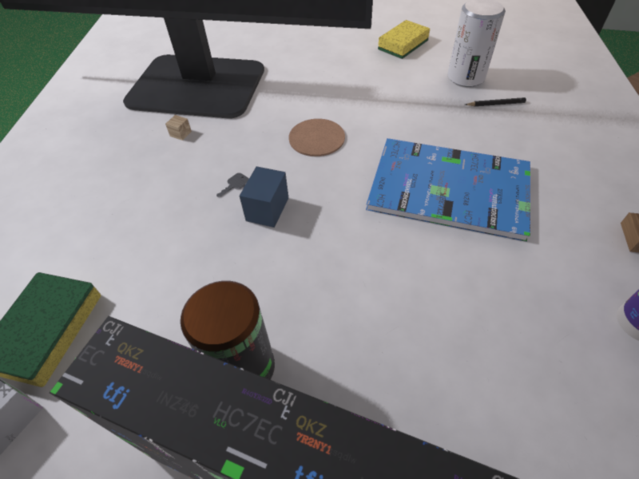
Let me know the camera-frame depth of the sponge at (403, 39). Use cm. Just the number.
81.1
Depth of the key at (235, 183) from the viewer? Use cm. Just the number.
62.0
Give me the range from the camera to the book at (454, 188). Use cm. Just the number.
58.7
